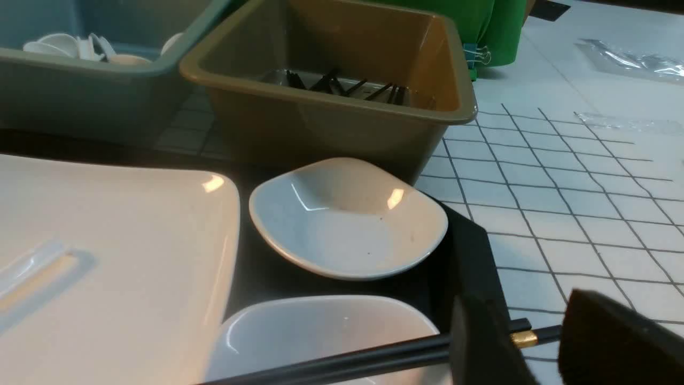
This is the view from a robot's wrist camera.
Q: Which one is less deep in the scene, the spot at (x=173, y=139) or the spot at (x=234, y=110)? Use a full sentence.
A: Of the spot at (x=173, y=139) and the spot at (x=234, y=110), the camera is closer to the spot at (x=234, y=110).
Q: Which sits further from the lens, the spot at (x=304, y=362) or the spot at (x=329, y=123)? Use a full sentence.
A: Seen from the camera, of the spot at (x=329, y=123) and the spot at (x=304, y=362) the further one is the spot at (x=329, y=123).
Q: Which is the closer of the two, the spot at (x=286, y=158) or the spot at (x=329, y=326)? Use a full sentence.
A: In the comparison between the spot at (x=286, y=158) and the spot at (x=329, y=326), the closer to the camera is the spot at (x=329, y=326).
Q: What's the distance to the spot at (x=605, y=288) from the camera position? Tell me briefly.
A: The spot at (x=605, y=288) is at a depth of 0.354 m.
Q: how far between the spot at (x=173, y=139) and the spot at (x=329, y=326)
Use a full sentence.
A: A string stretched from the spot at (x=173, y=139) to the spot at (x=329, y=326) would measure 0.267 m.
